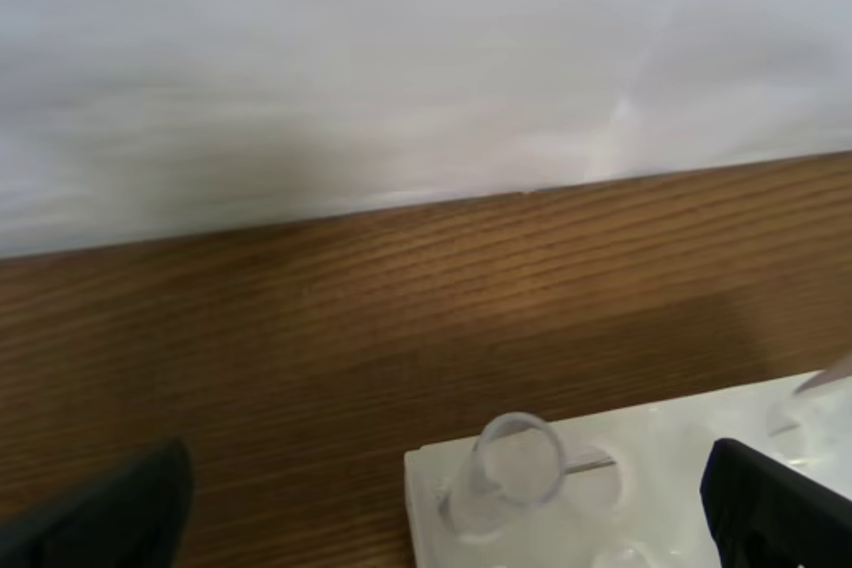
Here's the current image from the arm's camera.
> what is distance of the test tube at (510,477) to the camera
I need it in m. No need to be exact.
approx. 0.13 meters
> Before grasping, in my camera's picture, do I need to go up or down to point straight at the test tube at (510,477)?
down
> need to line the fingers up with the test tube at (510,477), which way, left or right?
right
